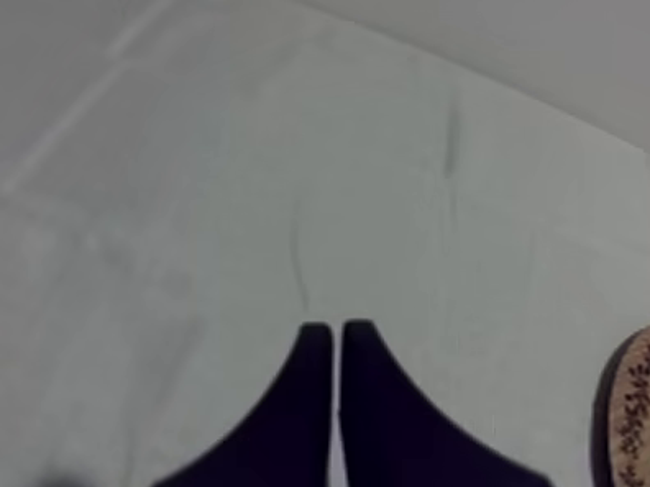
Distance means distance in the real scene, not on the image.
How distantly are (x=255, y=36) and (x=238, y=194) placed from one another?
0.224 metres

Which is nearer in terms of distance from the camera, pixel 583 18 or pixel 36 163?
pixel 36 163

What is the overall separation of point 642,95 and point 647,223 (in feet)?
0.535

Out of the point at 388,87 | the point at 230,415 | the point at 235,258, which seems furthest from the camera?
the point at 388,87

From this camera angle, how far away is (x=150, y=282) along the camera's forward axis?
35.3 cm

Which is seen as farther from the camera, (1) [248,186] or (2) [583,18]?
(2) [583,18]

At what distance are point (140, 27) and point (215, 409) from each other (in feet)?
1.256

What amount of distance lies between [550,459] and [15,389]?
29.2 centimetres

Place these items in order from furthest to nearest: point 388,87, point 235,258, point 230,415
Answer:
point 388,87
point 235,258
point 230,415

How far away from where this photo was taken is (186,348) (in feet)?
1.080

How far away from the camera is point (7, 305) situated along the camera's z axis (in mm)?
316

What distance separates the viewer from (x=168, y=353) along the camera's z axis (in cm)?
32.4

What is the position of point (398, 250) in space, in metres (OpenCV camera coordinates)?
(0.049, 0.004, 0.425)

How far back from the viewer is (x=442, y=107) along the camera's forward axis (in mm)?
576

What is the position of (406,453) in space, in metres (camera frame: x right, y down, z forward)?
(0.010, 0.027, 0.077)

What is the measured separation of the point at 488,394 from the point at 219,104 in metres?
0.298

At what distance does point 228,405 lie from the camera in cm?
31.1

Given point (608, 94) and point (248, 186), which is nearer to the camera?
point (248, 186)

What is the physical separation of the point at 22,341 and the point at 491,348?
27.6 centimetres

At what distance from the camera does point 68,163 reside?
1.324 feet

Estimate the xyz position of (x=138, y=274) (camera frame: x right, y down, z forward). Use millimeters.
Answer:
(-107, 18, 355)

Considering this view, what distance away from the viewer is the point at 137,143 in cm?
43.5

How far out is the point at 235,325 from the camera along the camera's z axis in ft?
1.144
